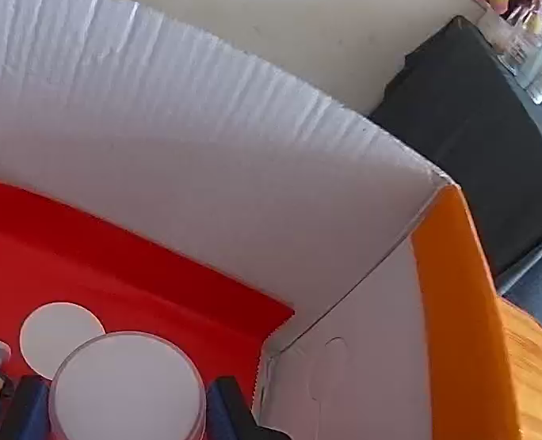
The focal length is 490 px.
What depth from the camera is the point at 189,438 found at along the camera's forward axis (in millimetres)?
107

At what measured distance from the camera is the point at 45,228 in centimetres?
17.1

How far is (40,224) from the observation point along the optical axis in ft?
0.56

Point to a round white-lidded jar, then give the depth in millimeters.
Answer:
(127, 407), 106 millimeters

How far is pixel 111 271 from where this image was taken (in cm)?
18.6

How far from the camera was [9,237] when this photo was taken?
17.1cm

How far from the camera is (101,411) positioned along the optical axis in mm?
103

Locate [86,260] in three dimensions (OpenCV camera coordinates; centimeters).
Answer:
(-7.2, 1.6, 18.1)

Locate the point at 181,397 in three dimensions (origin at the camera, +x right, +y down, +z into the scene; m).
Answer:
(-0.021, 0.043, 0.112)

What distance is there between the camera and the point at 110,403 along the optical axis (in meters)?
0.10

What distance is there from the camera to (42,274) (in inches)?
6.75
